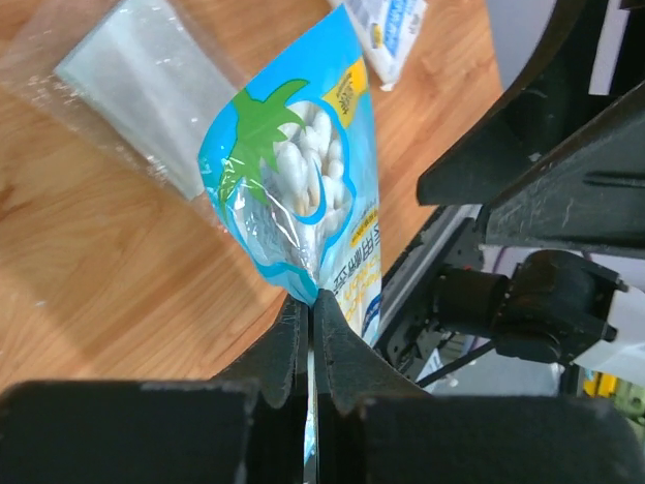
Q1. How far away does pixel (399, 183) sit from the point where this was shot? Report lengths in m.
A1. Approximately 0.395 m

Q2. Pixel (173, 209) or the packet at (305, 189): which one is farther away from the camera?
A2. Pixel (173, 209)

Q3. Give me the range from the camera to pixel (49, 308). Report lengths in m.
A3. Approximately 0.196 m

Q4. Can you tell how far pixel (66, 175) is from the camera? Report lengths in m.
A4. Approximately 0.198 m

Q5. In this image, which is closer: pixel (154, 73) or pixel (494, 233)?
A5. Pixel (494, 233)

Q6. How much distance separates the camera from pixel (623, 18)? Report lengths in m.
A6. Approximately 0.180 m

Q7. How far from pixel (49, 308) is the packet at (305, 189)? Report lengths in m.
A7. Approximately 0.144 m

